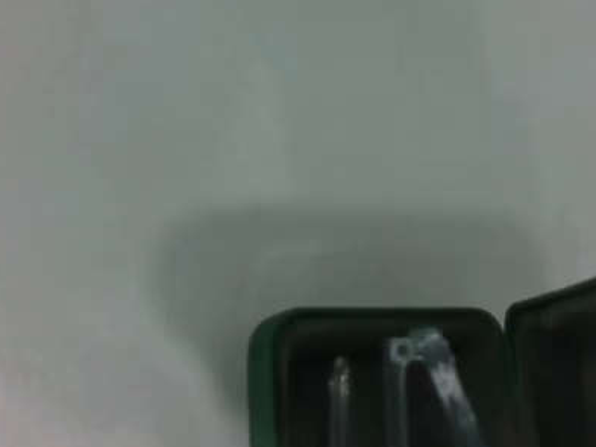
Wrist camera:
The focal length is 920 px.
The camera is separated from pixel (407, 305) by 22.7 centimetres.
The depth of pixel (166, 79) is 21.4 centimetres.
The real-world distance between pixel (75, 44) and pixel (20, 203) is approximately 3.9 centimetres.
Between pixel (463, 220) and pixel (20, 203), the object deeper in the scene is pixel (463, 220).
